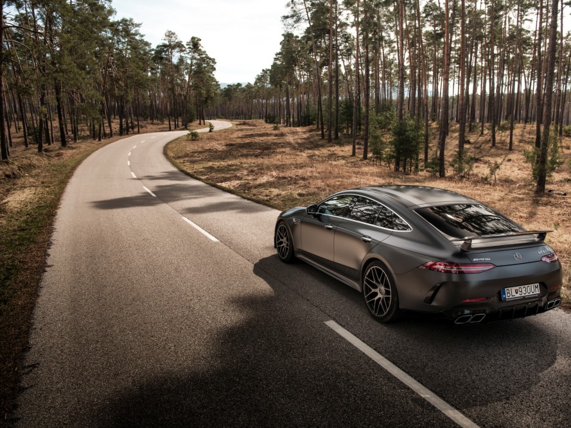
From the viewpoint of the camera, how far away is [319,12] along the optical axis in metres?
34.9

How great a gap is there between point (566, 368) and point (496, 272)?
3.50 ft

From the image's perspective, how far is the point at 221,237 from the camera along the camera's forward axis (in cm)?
862

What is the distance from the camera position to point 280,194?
15279 mm

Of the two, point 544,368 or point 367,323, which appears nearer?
point 544,368

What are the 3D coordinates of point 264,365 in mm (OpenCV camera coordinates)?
(-200, 1488, 3699)

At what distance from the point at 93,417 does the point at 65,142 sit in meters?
38.2

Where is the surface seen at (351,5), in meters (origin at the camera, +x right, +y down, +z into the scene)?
(5.50, -17.32, 31.08)

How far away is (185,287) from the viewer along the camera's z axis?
5.75 metres

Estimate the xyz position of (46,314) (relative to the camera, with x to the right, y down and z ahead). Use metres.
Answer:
(-3.08, 1.30, 4.95)

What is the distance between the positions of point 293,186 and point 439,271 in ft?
44.0

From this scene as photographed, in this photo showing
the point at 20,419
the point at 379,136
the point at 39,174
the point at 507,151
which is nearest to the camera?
the point at 20,419

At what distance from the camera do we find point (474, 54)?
41503 millimetres

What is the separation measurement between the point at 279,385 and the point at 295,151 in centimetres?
3097

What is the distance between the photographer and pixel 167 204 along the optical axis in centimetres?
1274

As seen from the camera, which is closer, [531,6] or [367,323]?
[367,323]

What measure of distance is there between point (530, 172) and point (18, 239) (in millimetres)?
26103

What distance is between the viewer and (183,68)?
218ft

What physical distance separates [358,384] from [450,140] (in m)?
40.9

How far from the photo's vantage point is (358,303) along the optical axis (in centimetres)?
509

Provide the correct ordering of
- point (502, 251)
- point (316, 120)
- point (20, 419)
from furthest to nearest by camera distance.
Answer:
1. point (316, 120)
2. point (502, 251)
3. point (20, 419)

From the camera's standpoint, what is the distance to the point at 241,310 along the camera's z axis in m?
4.94

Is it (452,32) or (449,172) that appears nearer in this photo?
(449,172)
